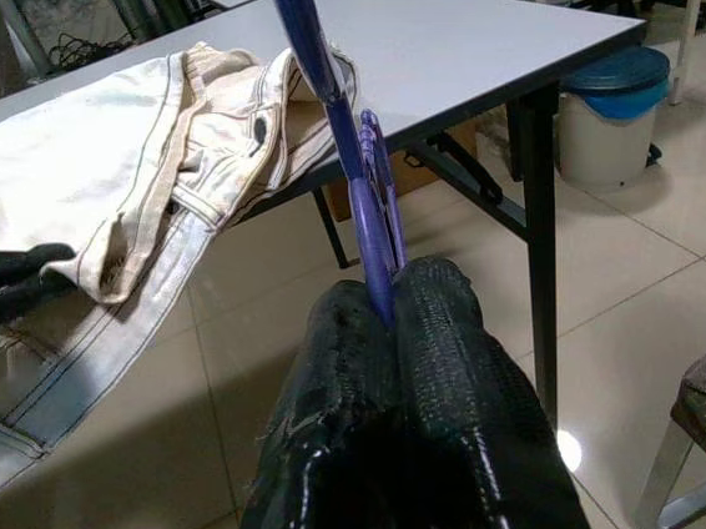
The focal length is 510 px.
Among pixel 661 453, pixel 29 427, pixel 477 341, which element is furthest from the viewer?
pixel 661 453

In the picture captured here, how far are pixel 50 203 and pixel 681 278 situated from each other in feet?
3.73

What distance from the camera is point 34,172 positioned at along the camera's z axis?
35.5 centimetres

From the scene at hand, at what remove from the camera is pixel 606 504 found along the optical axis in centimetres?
79.1

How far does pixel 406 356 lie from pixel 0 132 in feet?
1.49

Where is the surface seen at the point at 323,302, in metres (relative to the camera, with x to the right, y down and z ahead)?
(-0.005, 0.006, 0.081)

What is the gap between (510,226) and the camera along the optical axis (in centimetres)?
63.7

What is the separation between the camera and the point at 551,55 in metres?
0.39

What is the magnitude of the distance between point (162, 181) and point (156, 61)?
15.1 cm

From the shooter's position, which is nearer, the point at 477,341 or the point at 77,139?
the point at 477,341

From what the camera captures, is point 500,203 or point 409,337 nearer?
point 409,337

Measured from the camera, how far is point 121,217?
0.31 metres

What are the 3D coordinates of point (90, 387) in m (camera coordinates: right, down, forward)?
(-0.153, 0.071, 0.296)

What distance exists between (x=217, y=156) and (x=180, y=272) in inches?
3.03

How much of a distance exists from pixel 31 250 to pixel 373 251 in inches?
11.15

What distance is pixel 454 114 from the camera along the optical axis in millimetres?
364

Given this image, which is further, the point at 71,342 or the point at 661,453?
the point at 661,453

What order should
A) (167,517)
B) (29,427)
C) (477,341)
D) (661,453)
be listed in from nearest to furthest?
1. (477,341)
2. (29,427)
3. (661,453)
4. (167,517)

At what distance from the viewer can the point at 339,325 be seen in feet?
0.24

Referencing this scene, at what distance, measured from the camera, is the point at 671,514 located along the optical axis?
0.73m

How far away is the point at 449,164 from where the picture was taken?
0.68 meters

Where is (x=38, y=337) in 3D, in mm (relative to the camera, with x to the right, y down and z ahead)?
(-185, 43, 297)
